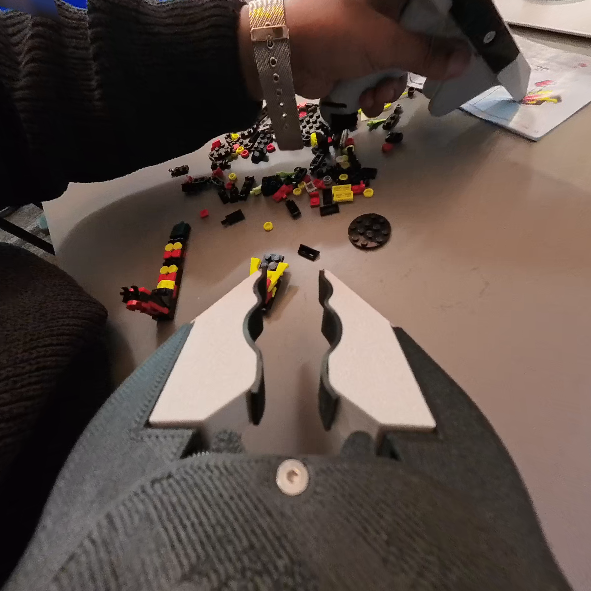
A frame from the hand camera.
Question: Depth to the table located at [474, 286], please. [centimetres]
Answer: 17.2

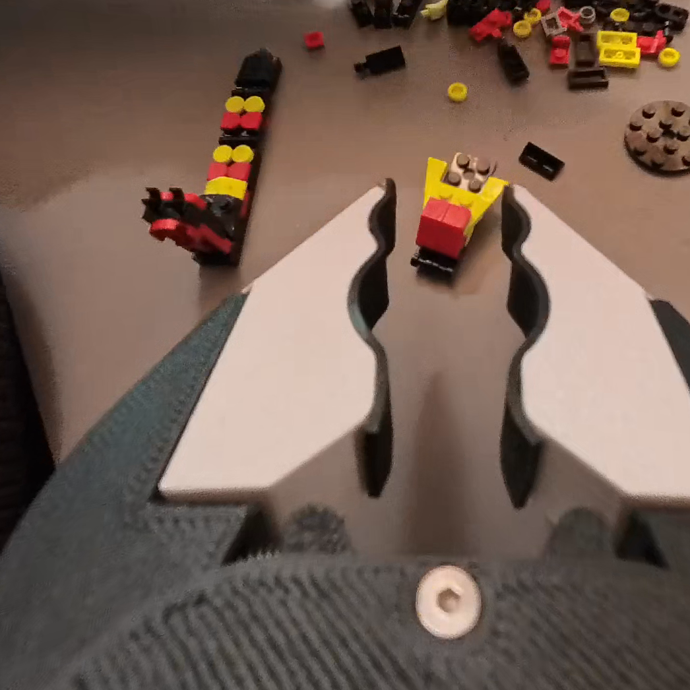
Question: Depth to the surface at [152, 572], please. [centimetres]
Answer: 6.7

